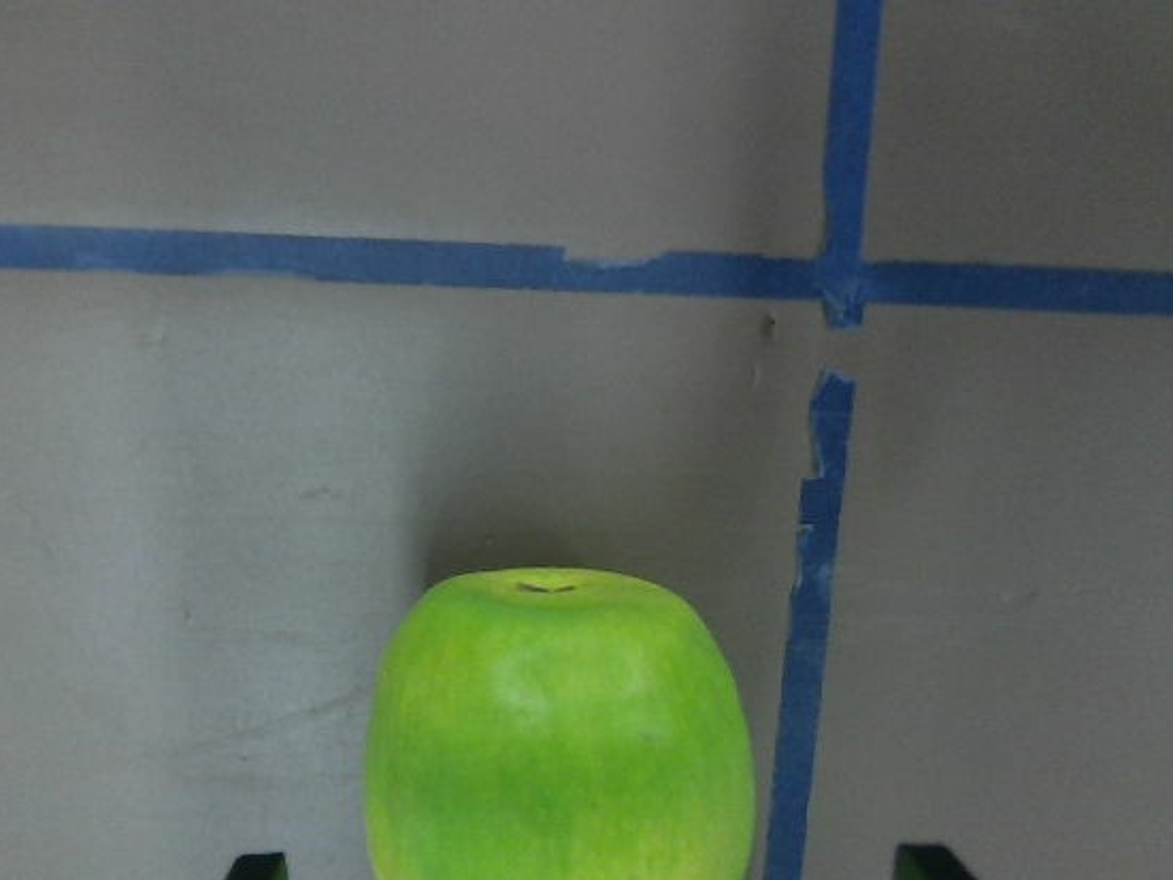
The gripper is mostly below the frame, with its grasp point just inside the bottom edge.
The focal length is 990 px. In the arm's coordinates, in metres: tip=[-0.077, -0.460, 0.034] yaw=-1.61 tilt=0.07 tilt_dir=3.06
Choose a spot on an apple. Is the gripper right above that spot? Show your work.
Apple: pixel (558, 778)
Where the gripper would land: (578, 822)
Offset right in the image ≈ -0.003 m
Offset up in the image ≈ 0.007 m
Image right, in the arm's axes = (cos(yaw), sin(yaw)) = (cos(-1.61), sin(-1.61)) = (-0.039, -0.999)
Image up, in the arm's axes = (-sin(yaw), cos(yaw)) = (0.999, -0.039)
Move = offset right · image right + offset up · image up = -0.003 · (-0.039, -0.999) + 0.007 · (0.999, -0.039) = (0.007, 0.003) m
Goal = tip + move = (-0.077, -0.460) + (0.007, 0.003) = (-0.070, -0.457) m
Length of the move = √(0.007² + 0.003²) = 0.008 m
Lined up (within 0.02 m)? 0.008 < 0.02, so yes
